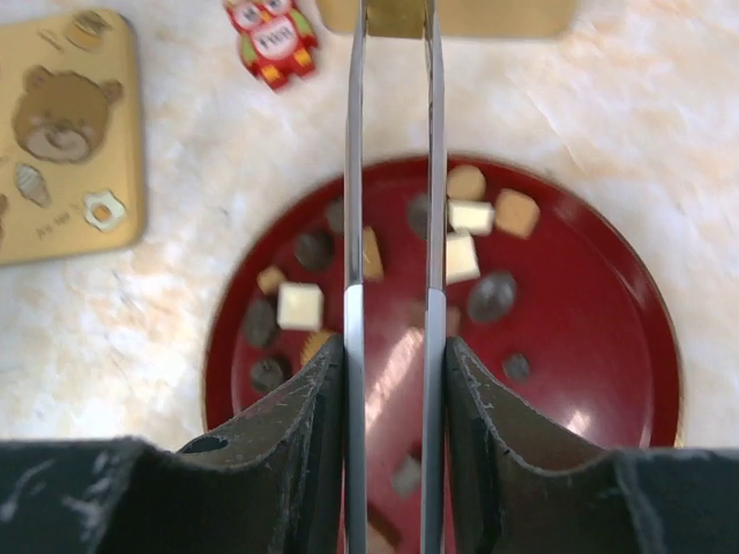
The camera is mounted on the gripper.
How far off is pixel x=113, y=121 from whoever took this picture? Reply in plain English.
About 381 mm from the camera.
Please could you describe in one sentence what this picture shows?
The picture looks past a gripper's two long jaws at a pale surface holding a round, dark red tray scattered with small pieces, a tan item decorated with a bear's face, and a little red and white figure.
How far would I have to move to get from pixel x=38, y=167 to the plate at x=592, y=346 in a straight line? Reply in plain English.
Close to 418 mm.
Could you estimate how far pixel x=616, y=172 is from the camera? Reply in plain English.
Roughly 321 mm from the viewpoint.
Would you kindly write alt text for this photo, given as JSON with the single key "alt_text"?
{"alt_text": "Gripper jaws above a round dark red tray of small dark, white and tan pieces, with a tan bear-patterned item and a small red figure nearby."}
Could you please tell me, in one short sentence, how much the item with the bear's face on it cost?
I'm sorry, but I can't tell its price from the photo.
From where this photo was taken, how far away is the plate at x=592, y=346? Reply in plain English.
It's 313 mm away.
